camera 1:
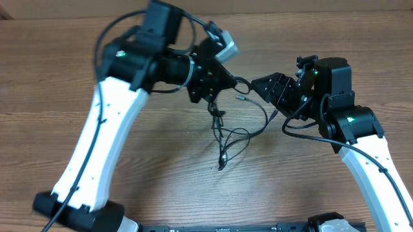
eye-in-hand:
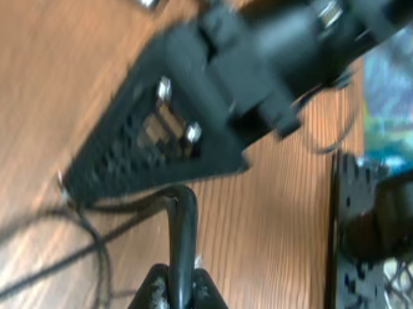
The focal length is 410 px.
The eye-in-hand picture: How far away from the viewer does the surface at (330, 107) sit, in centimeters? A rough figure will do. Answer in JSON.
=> {"answer_cm": 70}
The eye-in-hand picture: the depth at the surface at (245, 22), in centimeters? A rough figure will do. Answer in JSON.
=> {"answer_cm": 19}
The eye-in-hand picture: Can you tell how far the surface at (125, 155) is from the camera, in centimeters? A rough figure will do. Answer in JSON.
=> {"answer_cm": 18}
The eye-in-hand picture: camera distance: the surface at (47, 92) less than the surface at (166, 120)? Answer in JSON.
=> {"answer": false}
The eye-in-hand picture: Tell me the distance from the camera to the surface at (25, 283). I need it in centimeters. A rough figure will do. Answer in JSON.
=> {"answer_cm": 40}
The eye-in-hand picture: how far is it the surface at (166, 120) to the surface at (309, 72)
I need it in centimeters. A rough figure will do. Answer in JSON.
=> {"answer_cm": 7}
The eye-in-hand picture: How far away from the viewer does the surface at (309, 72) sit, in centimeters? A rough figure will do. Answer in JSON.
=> {"answer_cm": 19}
